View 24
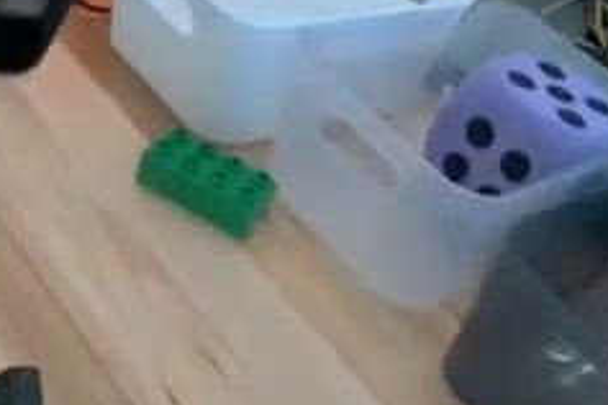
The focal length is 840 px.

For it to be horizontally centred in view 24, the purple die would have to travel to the left.
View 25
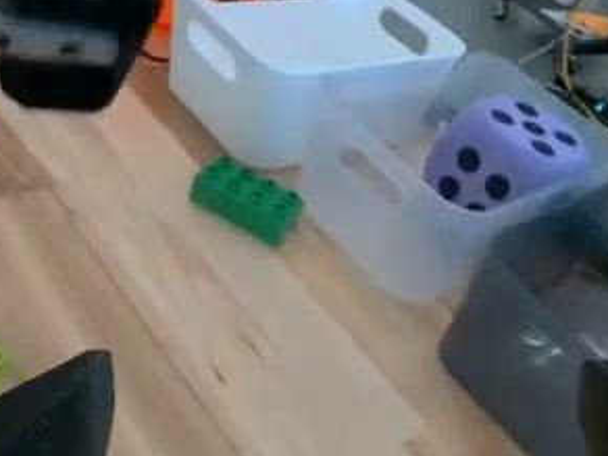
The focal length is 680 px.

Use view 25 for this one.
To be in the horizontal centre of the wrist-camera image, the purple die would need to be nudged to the left.
